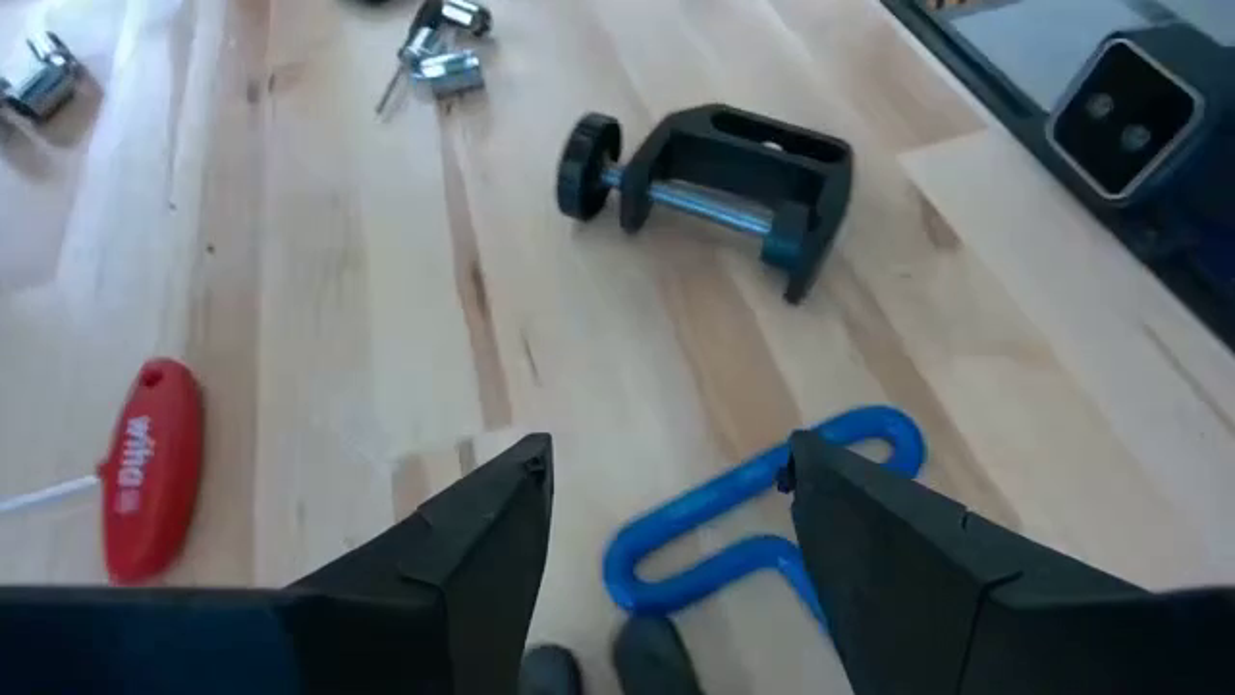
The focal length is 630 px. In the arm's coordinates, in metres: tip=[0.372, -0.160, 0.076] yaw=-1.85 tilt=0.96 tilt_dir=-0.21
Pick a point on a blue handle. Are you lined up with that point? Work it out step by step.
Blue handle: at (718, 500)
Where the gripper would land if lowered vertically: (685, 581)
Gap right in the picture ~ 0.011 m
Gap up in the picture ~ 0.023 m
Picture right, in the arm's axes = (cos(yaw), sin(yaw)) = (cos(-1.85), sin(-1.85)) = (-0.276, -0.961)
Picture up, in the arm's axes = (-sin(yaw), cos(yaw)) = (0.961, -0.276)
Move = gap right * picture right + gap up * picture up = 0.011 * (-0.276, -0.961) + 0.023 * (0.961, -0.276) = (0.019, -0.017) m
New position = tip + move = (0.372, -0.160) + (0.019, -0.017) = (0.391, -0.177) m
Distance to move = sqrt(0.019**2 + (-0.017)**2) = 0.025 m
Lined up (within 0.02 m)? 0.025 >= 0.02, so no
